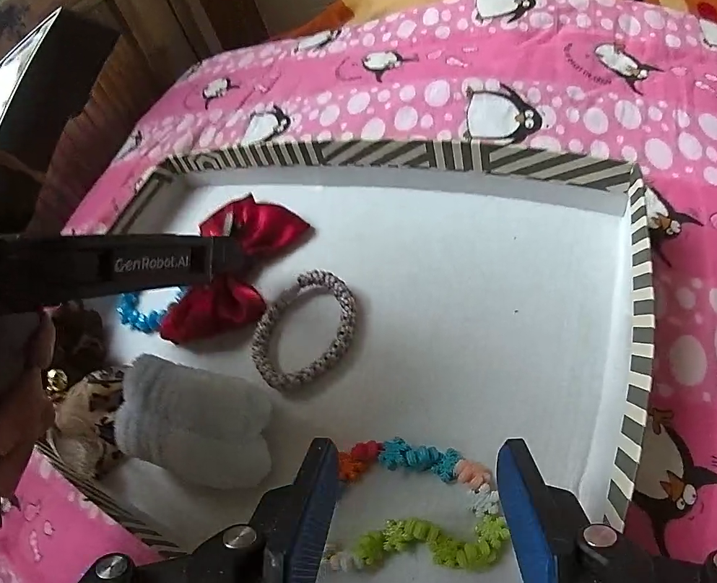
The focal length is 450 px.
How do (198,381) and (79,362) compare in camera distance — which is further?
(79,362)

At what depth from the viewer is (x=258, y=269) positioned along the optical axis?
9.41 inches

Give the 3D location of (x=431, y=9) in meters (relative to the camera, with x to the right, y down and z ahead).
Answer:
(0.053, -0.240, 0.320)

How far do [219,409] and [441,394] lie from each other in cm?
8.5

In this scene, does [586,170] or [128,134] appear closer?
[586,170]

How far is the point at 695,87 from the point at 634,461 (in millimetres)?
262

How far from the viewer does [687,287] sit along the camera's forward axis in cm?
16.1

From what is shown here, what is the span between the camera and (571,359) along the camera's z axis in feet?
0.52

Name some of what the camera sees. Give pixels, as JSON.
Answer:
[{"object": "colourful spiral bracelet", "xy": [429, 537]}]

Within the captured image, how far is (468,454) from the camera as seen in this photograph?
15.1 cm

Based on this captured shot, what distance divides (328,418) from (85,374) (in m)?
0.15

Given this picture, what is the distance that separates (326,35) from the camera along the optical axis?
1.259 feet

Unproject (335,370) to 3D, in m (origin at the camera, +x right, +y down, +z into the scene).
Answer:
(-0.010, 0.034, 0.188)

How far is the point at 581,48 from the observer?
10.01 inches

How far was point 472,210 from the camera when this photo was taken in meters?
0.22

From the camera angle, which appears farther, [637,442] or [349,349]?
[349,349]

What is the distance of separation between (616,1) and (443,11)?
0.14 m

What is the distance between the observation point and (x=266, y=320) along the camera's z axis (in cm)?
21.1
